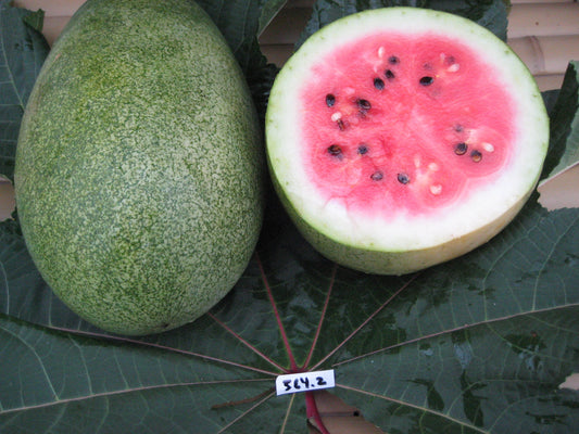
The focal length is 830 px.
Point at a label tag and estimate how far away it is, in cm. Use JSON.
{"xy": [304, 382], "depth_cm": 54.1}
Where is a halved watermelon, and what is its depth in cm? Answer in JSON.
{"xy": [403, 138], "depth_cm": 51.6}
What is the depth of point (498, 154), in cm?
51.6
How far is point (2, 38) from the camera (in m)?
0.602
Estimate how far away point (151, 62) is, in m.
0.503
